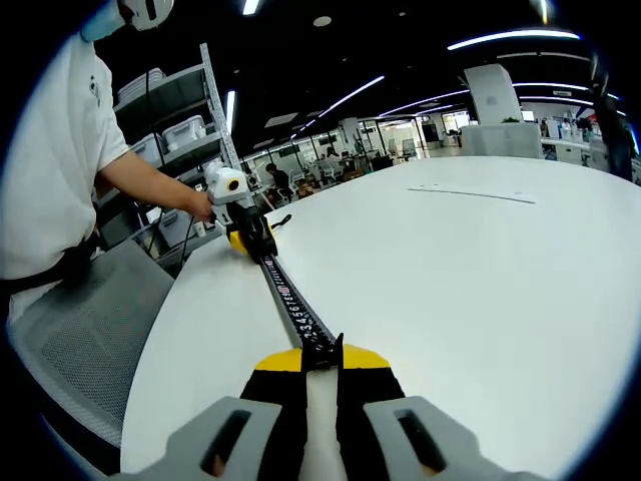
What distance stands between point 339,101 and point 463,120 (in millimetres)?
3473

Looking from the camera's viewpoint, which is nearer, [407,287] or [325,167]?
[407,287]

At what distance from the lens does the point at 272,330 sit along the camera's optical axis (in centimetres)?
17.1

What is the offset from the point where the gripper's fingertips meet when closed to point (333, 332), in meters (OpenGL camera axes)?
(0.003, -0.002, -0.024)

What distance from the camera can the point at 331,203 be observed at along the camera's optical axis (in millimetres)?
550

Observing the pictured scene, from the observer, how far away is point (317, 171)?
17.625 ft

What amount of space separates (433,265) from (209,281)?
0.337 m

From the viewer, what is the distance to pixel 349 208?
45.3cm

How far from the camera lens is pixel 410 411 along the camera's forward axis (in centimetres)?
4.8

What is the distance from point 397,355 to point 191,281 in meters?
0.401

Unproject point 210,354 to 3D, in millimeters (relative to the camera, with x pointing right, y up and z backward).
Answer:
(-105, -99, -157)

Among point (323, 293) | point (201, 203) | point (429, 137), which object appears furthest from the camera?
point (429, 137)

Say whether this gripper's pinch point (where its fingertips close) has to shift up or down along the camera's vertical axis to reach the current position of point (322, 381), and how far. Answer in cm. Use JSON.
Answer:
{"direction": "down", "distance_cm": 2.0}

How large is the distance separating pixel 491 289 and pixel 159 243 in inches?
65.29

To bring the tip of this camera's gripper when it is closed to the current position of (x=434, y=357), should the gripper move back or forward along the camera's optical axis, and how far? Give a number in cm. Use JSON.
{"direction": "back", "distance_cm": 2.5}

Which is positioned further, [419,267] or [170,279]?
[170,279]

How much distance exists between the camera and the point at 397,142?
5.116 meters

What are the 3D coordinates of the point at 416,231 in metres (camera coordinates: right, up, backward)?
(0.118, 0.020, -0.253)

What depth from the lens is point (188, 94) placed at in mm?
1037

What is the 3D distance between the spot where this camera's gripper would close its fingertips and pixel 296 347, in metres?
0.034

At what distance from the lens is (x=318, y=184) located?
212.50 inches

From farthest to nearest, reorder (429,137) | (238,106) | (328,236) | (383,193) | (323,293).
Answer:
(429,137)
(238,106)
(383,193)
(328,236)
(323,293)

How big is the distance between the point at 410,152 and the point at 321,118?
8.410 ft

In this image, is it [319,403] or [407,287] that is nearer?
[319,403]

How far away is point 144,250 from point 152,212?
62.10 inches

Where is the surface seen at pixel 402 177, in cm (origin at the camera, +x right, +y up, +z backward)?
(24.7, 22.0, -61.5)

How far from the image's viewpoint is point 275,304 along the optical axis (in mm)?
208
